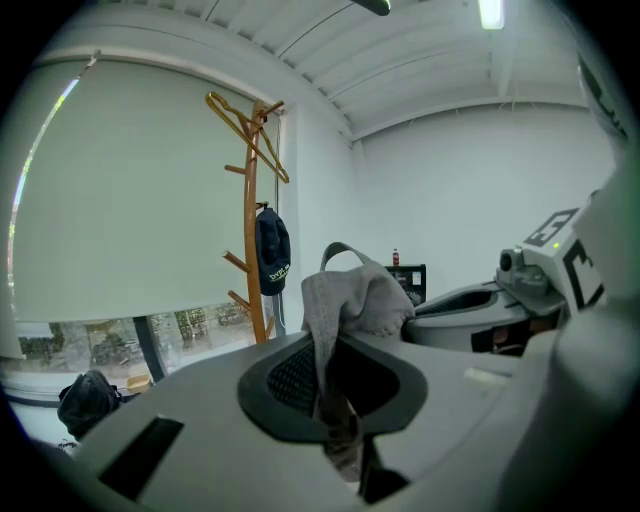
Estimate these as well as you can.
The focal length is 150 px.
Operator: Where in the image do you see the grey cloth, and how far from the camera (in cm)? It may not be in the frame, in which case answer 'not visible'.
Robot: column 344, row 299, 11.3 cm
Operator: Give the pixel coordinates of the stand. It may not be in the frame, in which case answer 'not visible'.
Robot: column 250, row 231
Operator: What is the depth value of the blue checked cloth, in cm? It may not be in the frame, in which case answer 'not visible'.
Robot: not visible
